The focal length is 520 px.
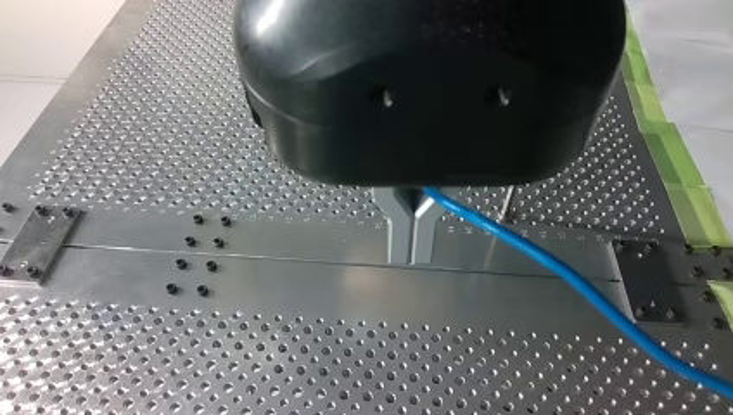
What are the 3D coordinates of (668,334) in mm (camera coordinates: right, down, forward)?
(278, 104, 496)

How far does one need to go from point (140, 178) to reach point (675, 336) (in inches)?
23.21

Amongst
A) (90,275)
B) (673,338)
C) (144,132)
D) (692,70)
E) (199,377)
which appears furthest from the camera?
(692,70)

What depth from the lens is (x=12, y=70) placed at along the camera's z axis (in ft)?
6.006

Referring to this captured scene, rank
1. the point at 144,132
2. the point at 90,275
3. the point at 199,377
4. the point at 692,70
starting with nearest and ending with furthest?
the point at 199,377 → the point at 90,275 → the point at 144,132 → the point at 692,70

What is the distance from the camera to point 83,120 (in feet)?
2.239

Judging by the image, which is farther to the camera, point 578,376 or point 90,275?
point 90,275

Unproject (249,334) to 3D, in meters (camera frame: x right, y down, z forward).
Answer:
(-0.114, 0.103, 0.487)

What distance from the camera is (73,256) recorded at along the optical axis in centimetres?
54.1

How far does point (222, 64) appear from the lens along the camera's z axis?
30.39 inches

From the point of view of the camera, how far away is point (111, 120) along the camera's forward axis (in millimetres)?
684

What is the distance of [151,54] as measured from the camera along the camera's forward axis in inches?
30.92

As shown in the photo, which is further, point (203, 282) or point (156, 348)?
point (203, 282)

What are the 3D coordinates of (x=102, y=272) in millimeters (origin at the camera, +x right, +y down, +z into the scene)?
(-270, 49, 529)

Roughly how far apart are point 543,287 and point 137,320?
1.298 feet

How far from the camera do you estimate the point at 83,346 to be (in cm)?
47.6

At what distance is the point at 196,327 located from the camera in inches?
19.31

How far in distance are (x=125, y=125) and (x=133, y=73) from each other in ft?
0.385

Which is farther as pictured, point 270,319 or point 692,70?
point 692,70

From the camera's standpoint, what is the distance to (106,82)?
29.04 inches

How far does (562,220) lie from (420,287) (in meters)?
0.188

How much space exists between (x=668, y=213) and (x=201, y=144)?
55.8 cm

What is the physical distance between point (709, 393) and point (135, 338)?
51.3 cm
